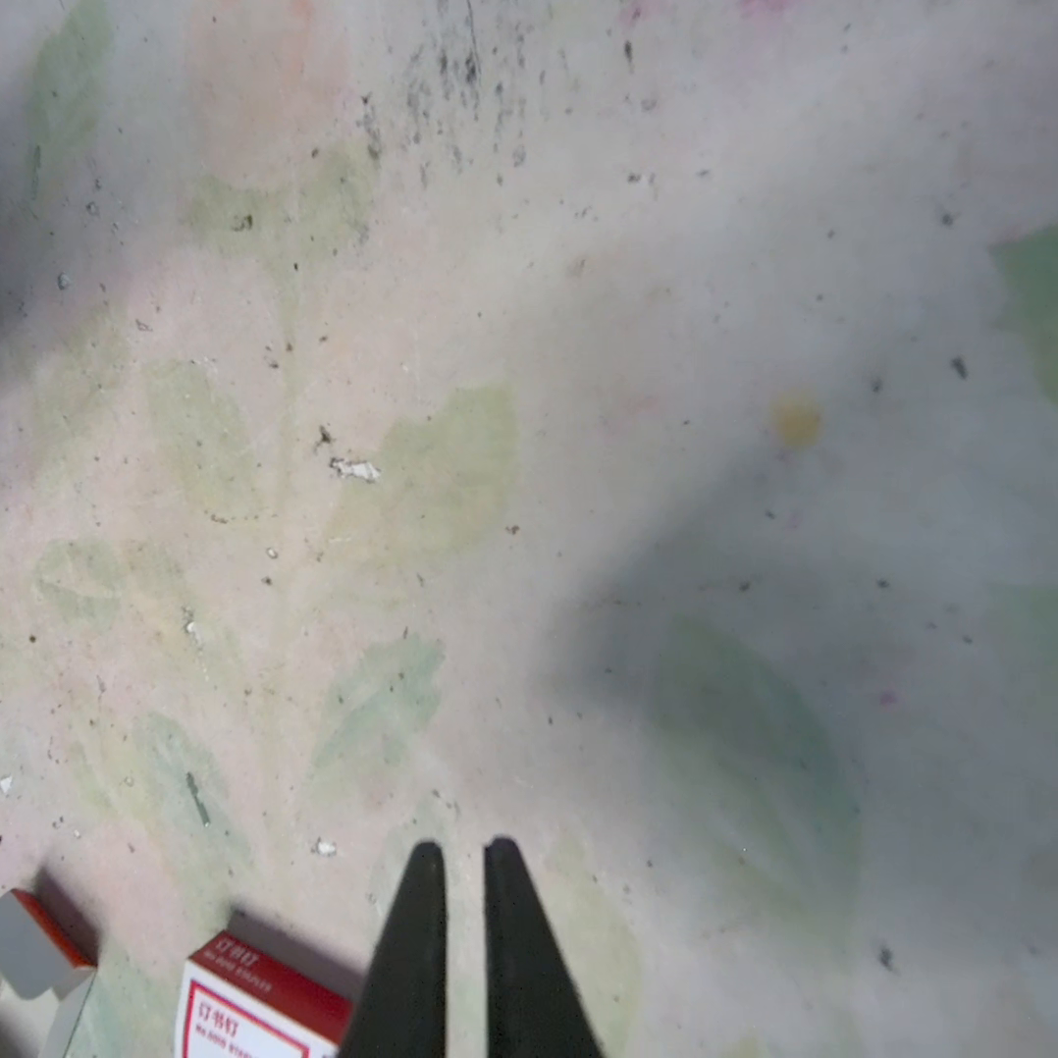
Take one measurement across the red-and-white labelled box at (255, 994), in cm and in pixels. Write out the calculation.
Real span ≈ 3.6 cm
Endpoints: (180, 994), (341, 994)
Span in pixels = 341 − 180 = 161 px
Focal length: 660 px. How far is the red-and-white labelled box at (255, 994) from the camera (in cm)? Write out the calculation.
Distance = focal length × real span ÷ span in pixels = 660 × 3.6 ÷ 161 = 14.8 cm
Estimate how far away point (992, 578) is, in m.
0.095
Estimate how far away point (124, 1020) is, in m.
0.178
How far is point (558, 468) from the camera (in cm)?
12.0
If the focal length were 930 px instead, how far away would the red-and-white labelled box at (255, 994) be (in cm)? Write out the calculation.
Distance = focal length × real span ÷ span in pixels = 930 × 3.6 ÷ 161 = 20.8 cm
